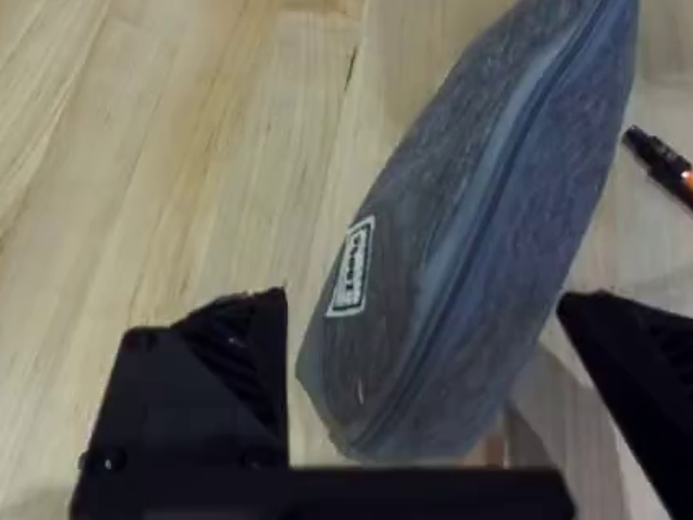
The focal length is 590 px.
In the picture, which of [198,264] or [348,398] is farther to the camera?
[198,264]

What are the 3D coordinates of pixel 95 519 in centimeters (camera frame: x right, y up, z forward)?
(-4.1, -4.2, 9.3)

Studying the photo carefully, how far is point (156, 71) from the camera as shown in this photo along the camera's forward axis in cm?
30.3

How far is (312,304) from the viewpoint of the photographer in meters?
0.259

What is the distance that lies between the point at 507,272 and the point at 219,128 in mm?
165

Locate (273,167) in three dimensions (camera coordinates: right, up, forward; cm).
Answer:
(-3.5, 4.5, 28.6)

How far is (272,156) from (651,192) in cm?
18.3

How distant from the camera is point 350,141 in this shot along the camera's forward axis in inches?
11.67

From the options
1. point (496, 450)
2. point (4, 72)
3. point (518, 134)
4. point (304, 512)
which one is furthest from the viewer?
point (4, 72)

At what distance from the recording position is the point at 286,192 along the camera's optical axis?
281 millimetres

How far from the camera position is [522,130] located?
186mm

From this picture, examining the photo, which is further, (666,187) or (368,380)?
(666,187)

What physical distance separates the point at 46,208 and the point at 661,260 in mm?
283

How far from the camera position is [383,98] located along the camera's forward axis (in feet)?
1.015

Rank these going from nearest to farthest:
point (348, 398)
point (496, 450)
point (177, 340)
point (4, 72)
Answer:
point (177, 340) → point (348, 398) → point (496, 450) → point (4, 72)

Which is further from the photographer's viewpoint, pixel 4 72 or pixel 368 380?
pixel 4 72

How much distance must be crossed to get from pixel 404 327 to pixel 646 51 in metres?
0.247

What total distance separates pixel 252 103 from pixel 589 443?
0.711ft

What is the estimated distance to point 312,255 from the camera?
0.883ft

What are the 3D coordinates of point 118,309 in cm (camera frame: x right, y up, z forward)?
(-9.9, -2.2, 25.0)

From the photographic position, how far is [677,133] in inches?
12.49

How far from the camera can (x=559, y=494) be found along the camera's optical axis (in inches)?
3.77

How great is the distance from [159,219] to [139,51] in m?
0.103
